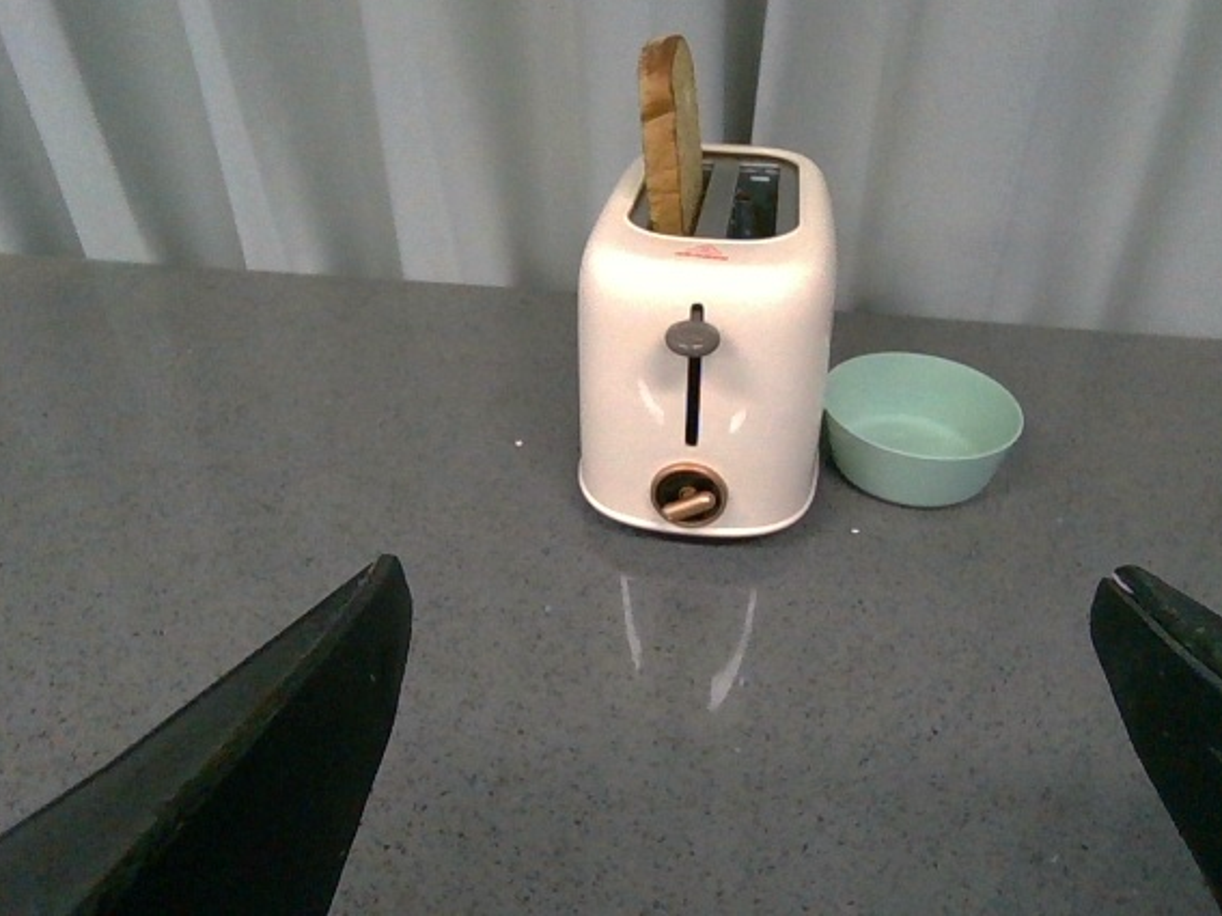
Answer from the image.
Reading the photo row by row from the bottom, which of the cream toaster at [703, 328] or the bread slice at [671, 128] would you reach first? Answer: The cream toaster
Suppose I mirror this picture across its horizontal axis. Would the mint green bowl at [923, 429] then appear on the right or left? Answer: Right
